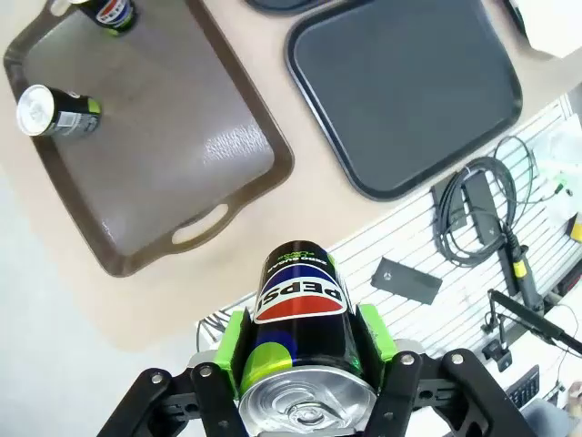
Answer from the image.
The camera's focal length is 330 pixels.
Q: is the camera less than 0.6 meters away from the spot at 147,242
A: yes
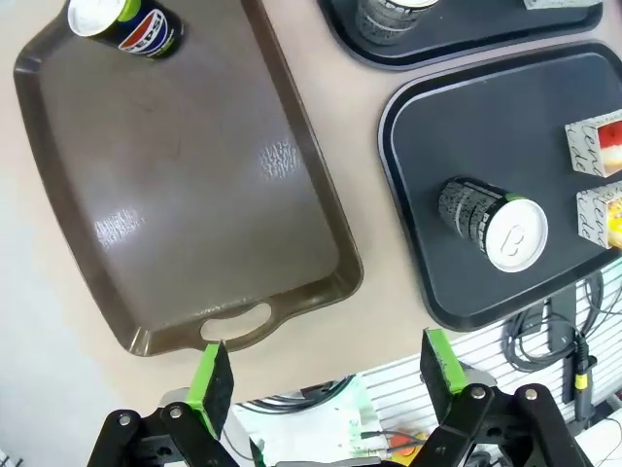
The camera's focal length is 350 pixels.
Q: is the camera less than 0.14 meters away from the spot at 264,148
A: no
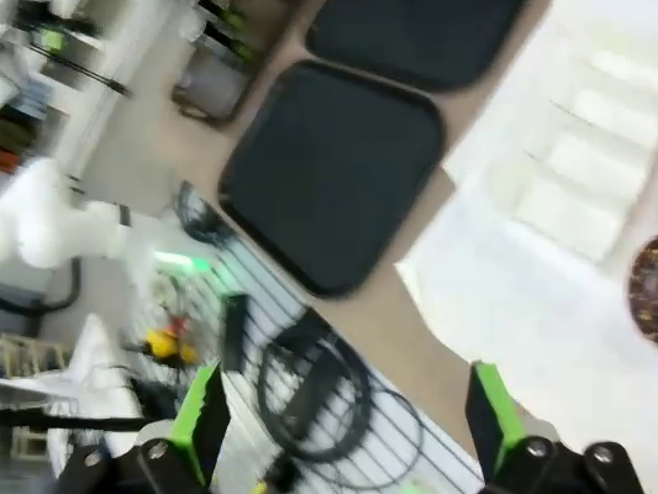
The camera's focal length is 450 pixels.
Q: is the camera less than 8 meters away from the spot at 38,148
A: yes
